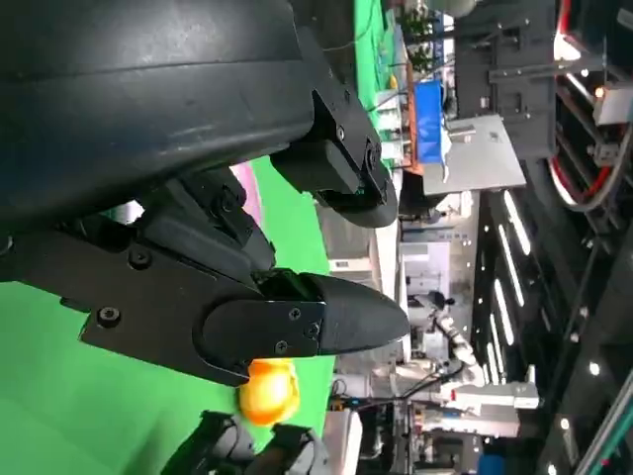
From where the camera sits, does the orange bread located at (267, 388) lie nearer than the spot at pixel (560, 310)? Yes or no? yes
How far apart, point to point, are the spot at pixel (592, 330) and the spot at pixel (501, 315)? about 1.36 metres
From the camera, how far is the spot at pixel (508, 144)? about 1.55 metres
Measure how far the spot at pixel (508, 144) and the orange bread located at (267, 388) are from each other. about 1.51 metres
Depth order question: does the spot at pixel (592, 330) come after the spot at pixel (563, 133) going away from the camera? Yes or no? no
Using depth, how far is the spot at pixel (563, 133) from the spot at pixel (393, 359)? about 4.03 metres
